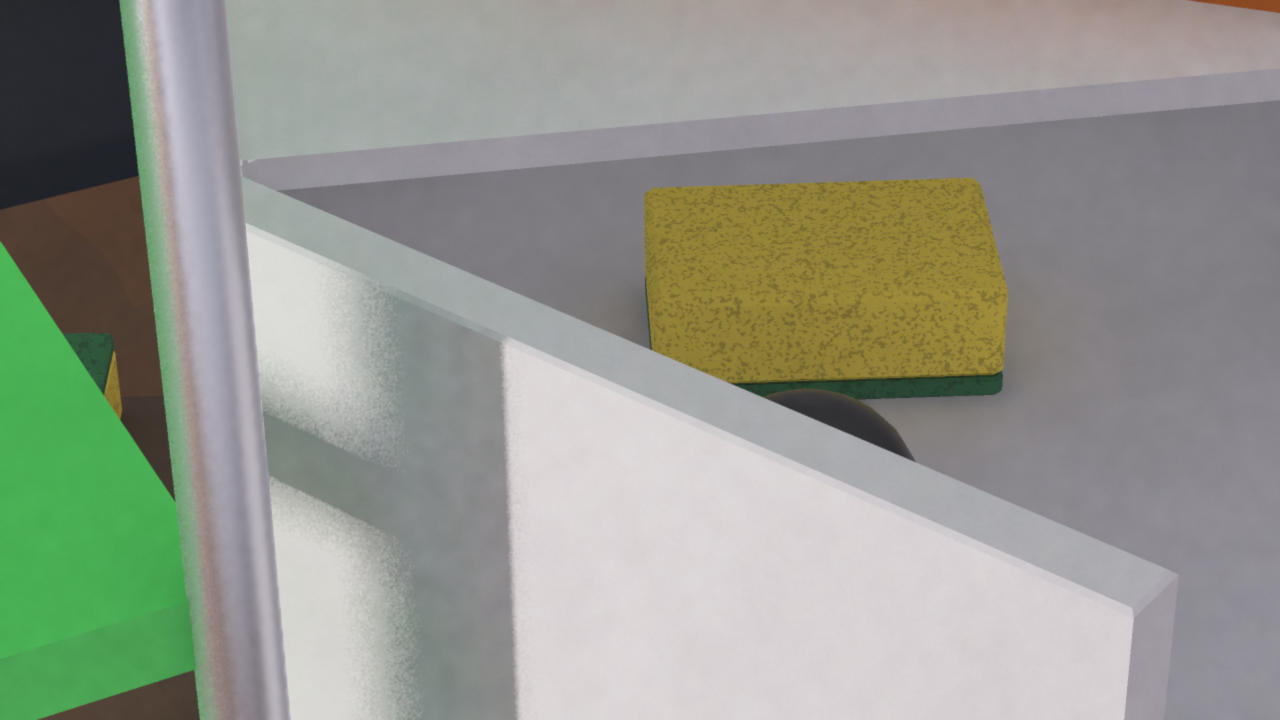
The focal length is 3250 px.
hey which is further back, the sponge @ (829, 286) or pixel (0, 107)
=> Pixel (0, 107) lies farther out.
Depth-wise, which is further back, pixel (1145, 647) or pixel (58, 216)?
=> Pixel (58, 216) lies farther out.
depth of pixel (120, 413)
=> Roughly 1.2 metres from the viewpoint.
How far does the camera sit from pixel (399, 428)?
=> Depth: 0.6 metres.
Can you estimate how far pixel (25, 0) is from the sponge @ (829, 286)?
=> That's roughly 0.7 metres.
